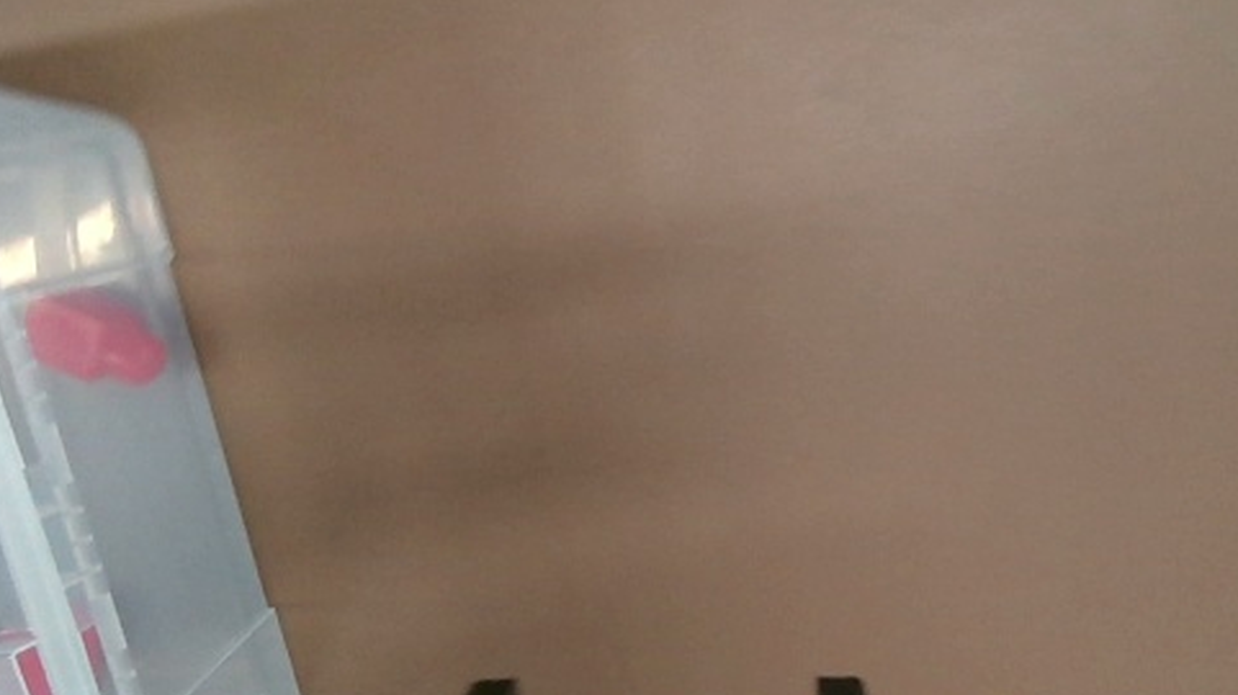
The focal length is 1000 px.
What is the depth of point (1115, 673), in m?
0.519
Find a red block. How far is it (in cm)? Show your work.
Pixel: (96, 343)
Edges: (97, 289), (97, 379)
Size in pixels = 379 − 289 = 90 px
Actual size ≈ 4.1 cm
Depth = focal length × actual size ÷ size in pixels = 1000 × 4.1 ÷ 90 = 45.6 cm
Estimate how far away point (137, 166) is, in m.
0.473
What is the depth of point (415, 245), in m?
0.483
